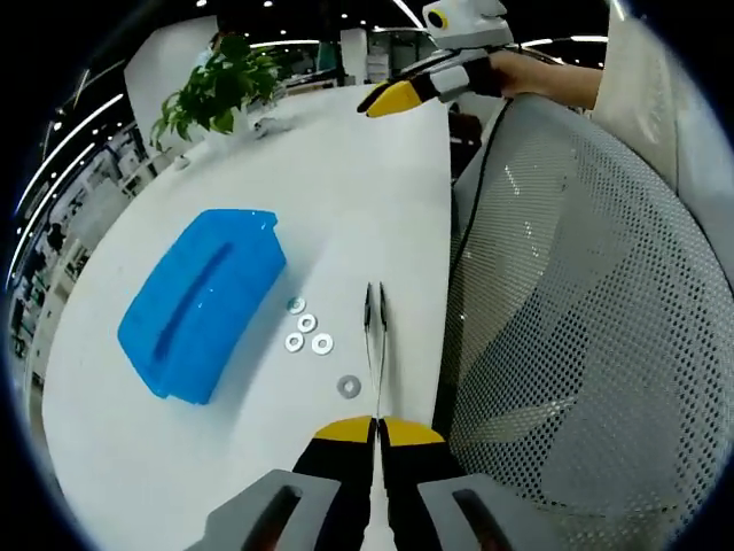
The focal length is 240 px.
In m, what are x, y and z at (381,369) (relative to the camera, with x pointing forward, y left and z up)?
(0.159, -0.001, -0.047)

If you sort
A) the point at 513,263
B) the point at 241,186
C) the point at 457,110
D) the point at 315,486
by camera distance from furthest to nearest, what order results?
the point at 457,110, the point at 241,186, the point at 513,263, the point at 315,486

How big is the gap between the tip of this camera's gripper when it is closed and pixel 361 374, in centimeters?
4.6

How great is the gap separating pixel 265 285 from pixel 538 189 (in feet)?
0.832

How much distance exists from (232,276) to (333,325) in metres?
0.085

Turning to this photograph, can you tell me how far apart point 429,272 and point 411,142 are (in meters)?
0.310

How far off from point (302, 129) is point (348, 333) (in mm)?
586

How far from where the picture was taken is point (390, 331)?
17.5cm

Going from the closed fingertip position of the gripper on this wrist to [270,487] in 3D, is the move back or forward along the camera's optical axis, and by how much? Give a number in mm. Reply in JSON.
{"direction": "back", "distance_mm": 70}

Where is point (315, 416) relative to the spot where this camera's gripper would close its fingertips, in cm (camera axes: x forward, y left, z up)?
(2.7, 4.6, -1.9)

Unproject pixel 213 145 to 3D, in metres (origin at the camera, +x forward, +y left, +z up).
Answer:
(0.482, 0.496, 0.459)

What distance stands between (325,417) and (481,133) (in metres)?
1.048

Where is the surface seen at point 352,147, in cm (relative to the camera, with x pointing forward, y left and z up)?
(36.9, 4.9, 27.1)

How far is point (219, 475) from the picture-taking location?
112 millimetres

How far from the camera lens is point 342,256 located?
21.8 cm

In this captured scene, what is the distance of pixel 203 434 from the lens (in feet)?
0.426

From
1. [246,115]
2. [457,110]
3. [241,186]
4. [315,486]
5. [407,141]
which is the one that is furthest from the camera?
[457,110]

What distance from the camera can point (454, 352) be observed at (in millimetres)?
187

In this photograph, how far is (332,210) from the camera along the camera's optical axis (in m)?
0.259

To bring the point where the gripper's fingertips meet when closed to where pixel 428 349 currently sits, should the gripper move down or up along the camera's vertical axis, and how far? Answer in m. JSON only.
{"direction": "up", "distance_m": 0.023}

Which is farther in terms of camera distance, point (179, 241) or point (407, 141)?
point (407, 141)

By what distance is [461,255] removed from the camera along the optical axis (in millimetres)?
226

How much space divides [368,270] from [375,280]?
13mm

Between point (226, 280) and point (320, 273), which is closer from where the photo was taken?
point (226, 280)

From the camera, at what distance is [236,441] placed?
130 millimetres

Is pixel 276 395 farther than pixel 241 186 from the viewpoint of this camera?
No

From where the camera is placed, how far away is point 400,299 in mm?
189
